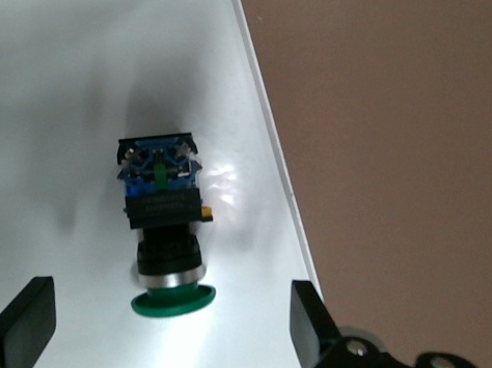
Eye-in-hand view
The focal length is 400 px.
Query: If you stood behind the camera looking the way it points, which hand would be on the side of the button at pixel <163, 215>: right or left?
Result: left
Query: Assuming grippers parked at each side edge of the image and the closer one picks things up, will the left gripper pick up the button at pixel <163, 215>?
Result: yes
